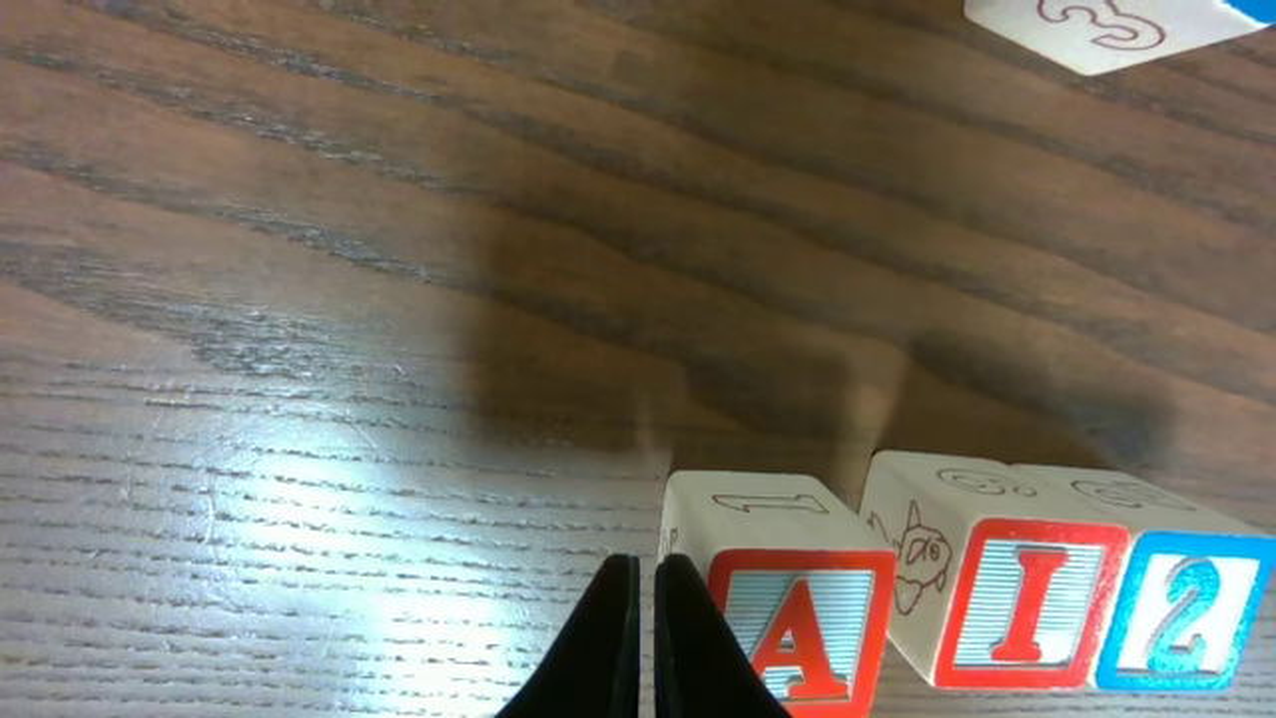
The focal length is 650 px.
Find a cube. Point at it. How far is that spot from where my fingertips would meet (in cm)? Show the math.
Where the fingertips would meet: at (636, 589), depth ≈ 9.5 cm
Cube: at (794, 565), depth ≈ 9.1 cm
Forward = object depth − fingertip depth = 9.1 − 9.5 = -0.4 cm
Right of the fingertips ≈ 2.2 cm
Down from the fingertips ≈ -0.5 cm
Distance = √(forward² + right² + down²) = √((-0.4)² + 2.2² + (-0.5)²) = 2.3 cm
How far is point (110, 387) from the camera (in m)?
0.100
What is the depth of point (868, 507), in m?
0.123
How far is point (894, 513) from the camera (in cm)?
11.5
